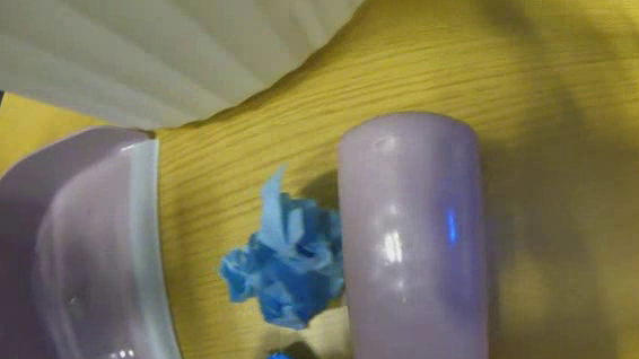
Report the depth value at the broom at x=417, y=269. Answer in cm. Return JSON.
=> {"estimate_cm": 7.6}
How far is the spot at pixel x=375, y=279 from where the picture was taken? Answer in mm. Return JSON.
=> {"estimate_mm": 80}
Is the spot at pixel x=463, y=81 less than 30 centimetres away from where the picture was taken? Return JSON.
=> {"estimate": true}
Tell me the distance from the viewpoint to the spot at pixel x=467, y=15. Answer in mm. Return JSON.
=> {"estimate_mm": 136}
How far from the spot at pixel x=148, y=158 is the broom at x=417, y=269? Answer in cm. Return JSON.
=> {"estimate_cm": 16.1}
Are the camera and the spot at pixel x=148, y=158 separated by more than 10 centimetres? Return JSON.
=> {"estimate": true}
